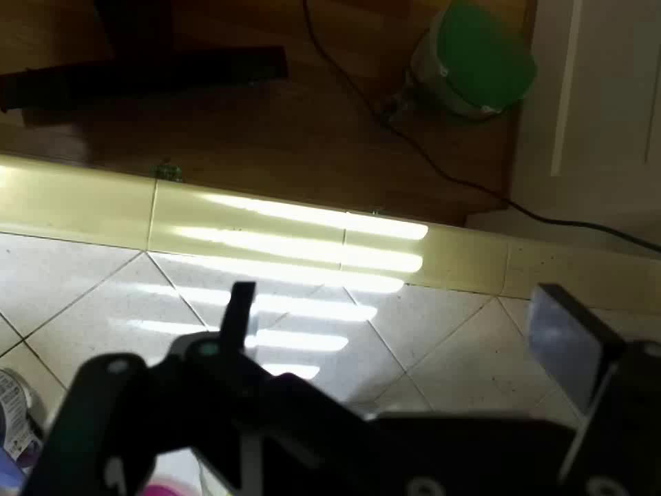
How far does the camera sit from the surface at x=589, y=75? It's 1228 mm away.
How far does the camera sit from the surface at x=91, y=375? It's 101 mm away.
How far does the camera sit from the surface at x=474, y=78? It's 1163 mm away.
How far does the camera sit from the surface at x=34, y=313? It's 354 mm away.
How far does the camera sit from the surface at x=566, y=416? It's 498 mm away.
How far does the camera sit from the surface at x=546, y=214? It's 1270 mm away.
